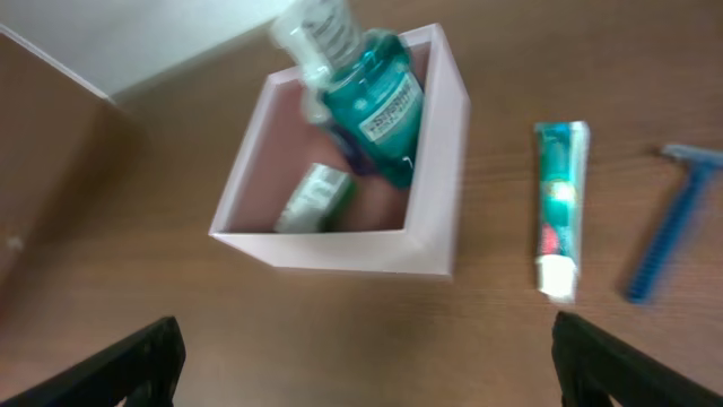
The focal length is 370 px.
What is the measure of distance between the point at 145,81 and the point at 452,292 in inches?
36.28

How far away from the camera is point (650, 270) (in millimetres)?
235

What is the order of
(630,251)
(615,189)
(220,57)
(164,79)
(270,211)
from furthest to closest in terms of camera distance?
(164,79) > (220,57) > (270,211) > (615,189) > (630,251)

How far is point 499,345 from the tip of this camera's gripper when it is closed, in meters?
0.205

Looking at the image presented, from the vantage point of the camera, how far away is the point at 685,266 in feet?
0.753

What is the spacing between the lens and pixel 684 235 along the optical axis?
0.237 meters

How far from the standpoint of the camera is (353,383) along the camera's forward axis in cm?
29.7

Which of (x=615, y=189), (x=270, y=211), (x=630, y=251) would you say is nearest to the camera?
(x=630, y=251)

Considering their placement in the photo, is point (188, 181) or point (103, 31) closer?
point (188, 181)

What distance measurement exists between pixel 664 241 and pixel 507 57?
229mm

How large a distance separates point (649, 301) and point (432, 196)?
15.2 centimetres

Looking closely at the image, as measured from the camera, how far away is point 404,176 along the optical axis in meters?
0.349

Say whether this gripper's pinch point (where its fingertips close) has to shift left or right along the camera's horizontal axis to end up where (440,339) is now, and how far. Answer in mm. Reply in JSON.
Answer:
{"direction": "right", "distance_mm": 63}

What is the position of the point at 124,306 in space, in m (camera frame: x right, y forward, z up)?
(-0.321, 0.500, -0.144)

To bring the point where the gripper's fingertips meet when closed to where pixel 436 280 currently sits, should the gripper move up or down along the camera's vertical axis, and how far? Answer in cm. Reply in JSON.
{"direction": "down", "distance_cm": 3.0}

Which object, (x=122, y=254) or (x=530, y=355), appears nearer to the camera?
(x=530, y=355)

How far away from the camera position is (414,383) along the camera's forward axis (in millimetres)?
275

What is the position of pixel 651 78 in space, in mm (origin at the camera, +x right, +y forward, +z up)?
(238, 295, 100)

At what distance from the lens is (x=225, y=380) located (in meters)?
0.362

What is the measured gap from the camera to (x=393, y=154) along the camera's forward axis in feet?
1.065

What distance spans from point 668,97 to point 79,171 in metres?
1.028

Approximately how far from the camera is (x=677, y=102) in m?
0.277

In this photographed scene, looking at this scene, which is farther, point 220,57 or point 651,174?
point 220,57

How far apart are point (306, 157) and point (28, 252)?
2.311 feet

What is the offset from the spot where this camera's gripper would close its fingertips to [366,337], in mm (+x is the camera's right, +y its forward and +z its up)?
(7, 216, -80)

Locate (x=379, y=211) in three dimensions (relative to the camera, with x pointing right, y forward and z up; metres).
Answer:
(0.021, 0.363, -0.010)

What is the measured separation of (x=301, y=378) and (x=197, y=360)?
0.141m
